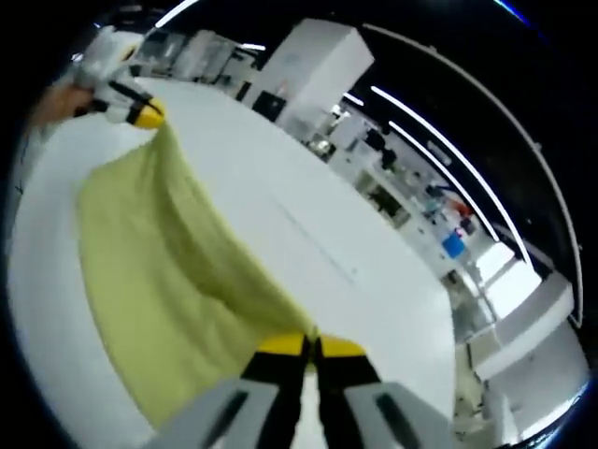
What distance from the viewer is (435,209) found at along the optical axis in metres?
4.751

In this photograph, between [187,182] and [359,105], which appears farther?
[359,105]

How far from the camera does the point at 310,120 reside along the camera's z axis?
2269 millimetres

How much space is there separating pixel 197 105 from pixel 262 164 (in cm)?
56.4

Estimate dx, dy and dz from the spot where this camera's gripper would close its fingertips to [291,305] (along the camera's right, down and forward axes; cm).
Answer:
(-2.2, -0.8, 1.1)

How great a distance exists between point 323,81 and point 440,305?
2.931 meters

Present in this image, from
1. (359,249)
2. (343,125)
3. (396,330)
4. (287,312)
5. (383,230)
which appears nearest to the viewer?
(287,312)

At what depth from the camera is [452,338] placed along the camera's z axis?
50.9 cm

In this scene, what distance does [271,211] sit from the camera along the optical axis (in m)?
0.398

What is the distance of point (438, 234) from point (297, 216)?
2.688m

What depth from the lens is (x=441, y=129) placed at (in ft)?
10.703

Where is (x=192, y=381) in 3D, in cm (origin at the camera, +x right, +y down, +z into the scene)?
(-10.3, 12.6, 12.1)

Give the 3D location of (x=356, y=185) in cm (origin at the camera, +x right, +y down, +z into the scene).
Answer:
(62.6, -70.4, 238.0)

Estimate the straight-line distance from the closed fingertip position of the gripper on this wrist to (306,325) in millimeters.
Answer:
12

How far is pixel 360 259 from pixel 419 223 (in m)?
1.902

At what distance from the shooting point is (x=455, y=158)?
13.545 feet

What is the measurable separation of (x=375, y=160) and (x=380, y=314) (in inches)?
92.92

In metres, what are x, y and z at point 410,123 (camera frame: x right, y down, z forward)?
(3.095, -3.535, 4.519)

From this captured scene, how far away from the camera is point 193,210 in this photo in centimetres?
17.3

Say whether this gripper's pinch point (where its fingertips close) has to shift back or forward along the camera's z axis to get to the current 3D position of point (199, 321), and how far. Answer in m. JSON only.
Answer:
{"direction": "forward", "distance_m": 0.036}

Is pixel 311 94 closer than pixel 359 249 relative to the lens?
No

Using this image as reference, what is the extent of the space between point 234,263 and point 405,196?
11.140 feet

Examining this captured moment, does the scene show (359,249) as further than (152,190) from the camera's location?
Yes

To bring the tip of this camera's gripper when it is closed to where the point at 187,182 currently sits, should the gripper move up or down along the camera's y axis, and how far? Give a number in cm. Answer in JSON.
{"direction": "up", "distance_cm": 11.7}

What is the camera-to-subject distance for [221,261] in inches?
6.54

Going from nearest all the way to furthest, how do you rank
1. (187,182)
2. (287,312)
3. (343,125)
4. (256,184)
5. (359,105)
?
(287,312)
(187,182)
(256,184)
(343,125)
(359,105)

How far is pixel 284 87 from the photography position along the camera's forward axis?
200.2 centimetres
